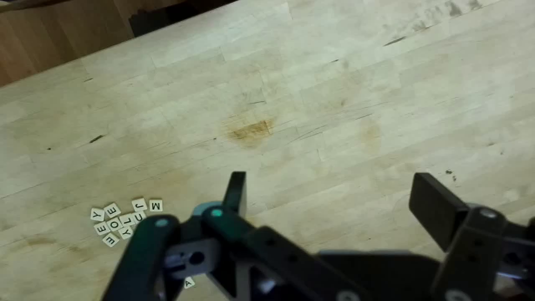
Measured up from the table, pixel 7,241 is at 0 centimetres.
